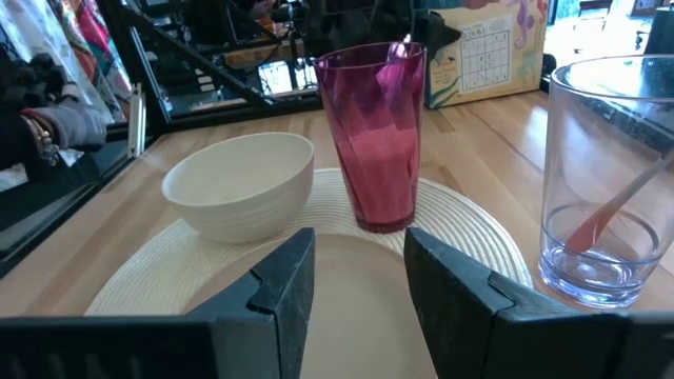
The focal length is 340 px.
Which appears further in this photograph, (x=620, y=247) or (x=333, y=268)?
(x=333, y=268)

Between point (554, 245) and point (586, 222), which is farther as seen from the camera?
point (554, 245)

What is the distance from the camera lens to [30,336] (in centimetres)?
3.4

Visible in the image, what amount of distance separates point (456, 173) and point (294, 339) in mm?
364

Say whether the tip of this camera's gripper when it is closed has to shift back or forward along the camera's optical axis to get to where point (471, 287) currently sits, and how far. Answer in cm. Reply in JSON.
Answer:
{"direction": "back", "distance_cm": 4.1}

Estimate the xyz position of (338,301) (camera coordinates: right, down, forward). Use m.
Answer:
(0.001, 0.085, 0.259)

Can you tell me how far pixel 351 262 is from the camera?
29.2 cm

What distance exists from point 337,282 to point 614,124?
0.20m

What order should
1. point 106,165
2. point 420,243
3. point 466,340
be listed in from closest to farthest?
1. point 466,340
2. point 420,243
3. point 106,165

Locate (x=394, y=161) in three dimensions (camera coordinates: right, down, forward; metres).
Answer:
(0.048, -0.023, 0.284)

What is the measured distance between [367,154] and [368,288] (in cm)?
10.7

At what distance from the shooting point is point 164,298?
29.3 cm

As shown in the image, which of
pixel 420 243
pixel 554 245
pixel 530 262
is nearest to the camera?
pixel 420 243

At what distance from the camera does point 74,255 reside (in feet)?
1.23

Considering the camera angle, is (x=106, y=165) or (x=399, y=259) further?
(x=106, y=165)

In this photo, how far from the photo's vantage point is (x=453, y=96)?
599 mm

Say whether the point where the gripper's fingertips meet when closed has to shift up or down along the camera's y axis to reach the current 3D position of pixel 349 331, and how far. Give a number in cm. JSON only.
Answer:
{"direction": "down", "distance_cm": 7.9}

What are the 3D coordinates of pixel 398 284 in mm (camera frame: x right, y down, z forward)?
(48, 74, 265)

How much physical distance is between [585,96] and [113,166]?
0.64 m

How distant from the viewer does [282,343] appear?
0.06 meters

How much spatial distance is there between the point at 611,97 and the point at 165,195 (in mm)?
321

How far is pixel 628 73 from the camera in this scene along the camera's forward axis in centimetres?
20.7

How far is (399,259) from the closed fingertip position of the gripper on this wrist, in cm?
18.0

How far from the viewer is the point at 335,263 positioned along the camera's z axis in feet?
0.97

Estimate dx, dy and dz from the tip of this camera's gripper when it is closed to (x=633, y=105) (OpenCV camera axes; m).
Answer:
(0.124, -0.056, 0.044)

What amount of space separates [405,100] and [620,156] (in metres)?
0.14

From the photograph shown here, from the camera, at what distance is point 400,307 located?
0.25 metres
